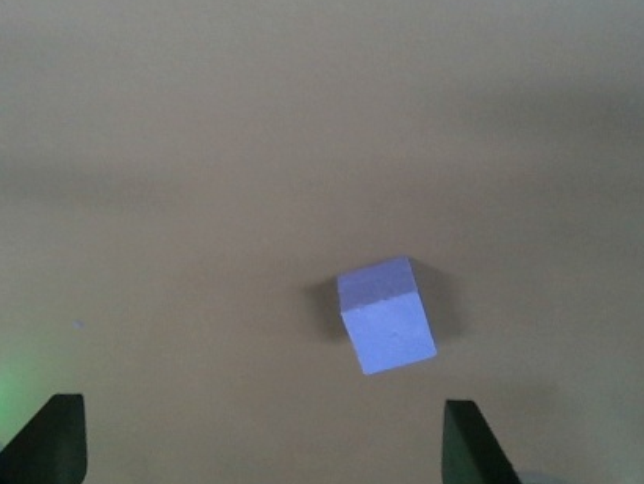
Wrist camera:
**How far is pixel [96, 392] located from pixel [462, 104]?
A) 0.407 m B) 0.723 m**
A

**Along the viewing direction, how far away is pixel [468, 104]?
A) 1.816 m B) 0.449 m C) 0.903 m D) 0.223 m**
B

**Estimate the camera's range to pixel [96, 392].
A) 0.188 m B) 0.964 m C) 0.325 m D) 0.559 m**
D

**I'd like to know the distance between pixel [468, 104] and pixel [129, 258].
A) 0.296 m B) 0.190 m**
A

**Compute the depth of pixel [129, 258] in camera coordinates.
A) 0.844 m B) 0.499 m**
B

**For the log: distance between pixel [556, 456] and pixel [286, 296]?
A) 0.314 m B) 0.162 m**
A

